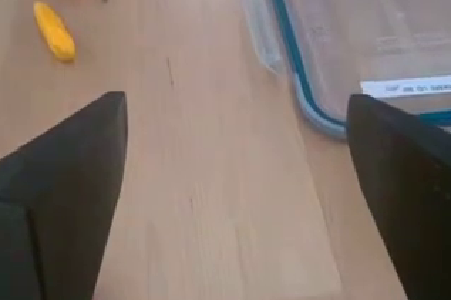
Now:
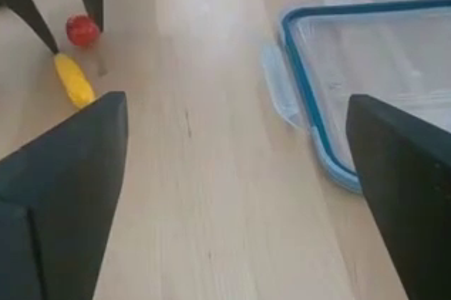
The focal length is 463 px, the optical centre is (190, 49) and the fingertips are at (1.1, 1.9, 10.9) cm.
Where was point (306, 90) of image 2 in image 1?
[289, 35]
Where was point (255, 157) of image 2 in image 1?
[236, 105]
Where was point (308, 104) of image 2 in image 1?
[290, 50]
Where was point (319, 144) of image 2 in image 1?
[300, 91]
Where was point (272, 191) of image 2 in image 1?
[253, 139]
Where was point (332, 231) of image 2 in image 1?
[310, 177]
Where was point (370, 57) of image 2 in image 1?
out of view
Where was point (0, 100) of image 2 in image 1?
out of view
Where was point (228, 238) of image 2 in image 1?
[209, 186]
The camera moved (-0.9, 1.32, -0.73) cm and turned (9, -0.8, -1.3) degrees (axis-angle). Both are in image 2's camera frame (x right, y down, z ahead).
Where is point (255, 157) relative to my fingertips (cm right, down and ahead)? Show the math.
Same point in image 1: (236, 105)
Lens distortion: small
Corrected for the turn = (236, 105) rotated by (-9, 0.8, 1.3) degrees = (242, 182)
Parallax in y = 182 - 157 = 25 px
Pixels from centre = 182 - 49 = 133 px
Depth = (focal length · move down - pixels from centre · move ahead) / parallax = (463 · 1.32 - 133 · (-0.73)) / 25 = (611.16 - (-97.09)) / 25 = 708.25 / 25 = 28.3 cm
Right of the camera = (x - centre x) · depth / focal length = (255 - 190) · 28.3 / 463 = 4.0 cm
Down from the camera = (y - centre y) · depth / focal length = (157 - 49) · 28.3 / 463 = 6.6 cm
From the fingertips = (right, down, depth) - fingertips = (4.0, 6.6, 28.3) - (1.1, 1.9, 10.9) = (2.9, 4.7, 17.4) cm
Is that point where the fingertips would close? no
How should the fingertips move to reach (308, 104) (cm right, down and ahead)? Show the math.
Same point in image 1: (290, 50)
Lens distortion: small
Corrected for the turn = (290, 50) rotated by (-9, 0.8, 1.3) degrees = (297, 126)
Parallax in y = 126 - 104 = 22 px
Pixels from centre = 126 - 49 = 77 px
Depth = (focal length · move down - pixels from centre · move ahead) / parallax = (463 · 1.32 - 77 · (-0.73)) / 22 = (611.16 - (-56.21)) / 22 = 667.37 / 22 = 30.3 cm
Right of the camera = (x - centre x) · depth / focal length = (308 - 190) · 30.3 / 463 = 7.7 cm
Down from the camera = (y - centre y) · depth / focal length = (104 - 49) · 30.3 / 463 = 3.6 cm
From the fingertips = (right, down, depth) - fingertips = (7.7, 3.6, 30.3) - (1.1, 1.9, 10.9) = (6.6, 1.7, 19.4) cm
Is that point where the fingertips would close? no
